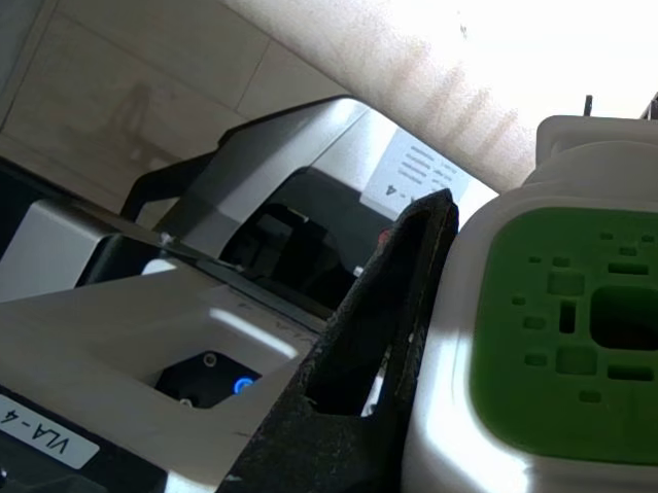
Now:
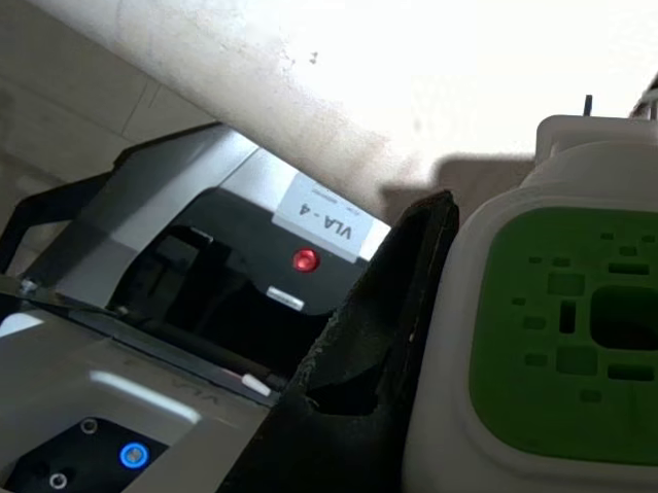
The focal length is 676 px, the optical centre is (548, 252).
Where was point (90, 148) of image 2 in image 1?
[207, 124]
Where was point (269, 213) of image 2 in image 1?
[357, 193]
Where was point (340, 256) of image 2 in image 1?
hidden
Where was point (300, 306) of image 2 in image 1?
hidden
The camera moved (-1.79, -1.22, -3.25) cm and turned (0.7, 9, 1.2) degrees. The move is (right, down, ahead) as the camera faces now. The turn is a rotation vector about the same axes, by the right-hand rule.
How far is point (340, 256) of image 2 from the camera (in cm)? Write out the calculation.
Same point in image 1: hidden, so can't triangulate
Depth ≈ 72.3 cm
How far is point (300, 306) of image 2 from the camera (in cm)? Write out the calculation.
Same point in image 1: hidden, so can't triangulate
Depth ≈ 72.9 cm
